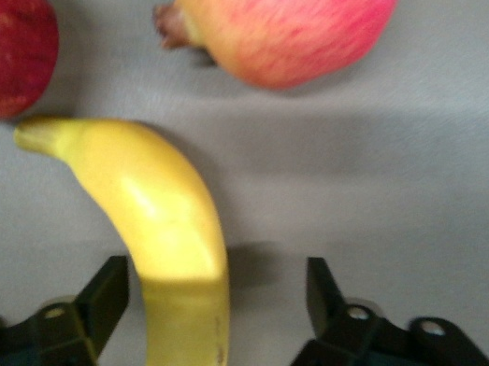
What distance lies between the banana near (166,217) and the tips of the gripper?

0.050 m

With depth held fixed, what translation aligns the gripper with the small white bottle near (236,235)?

No small white bottle visible

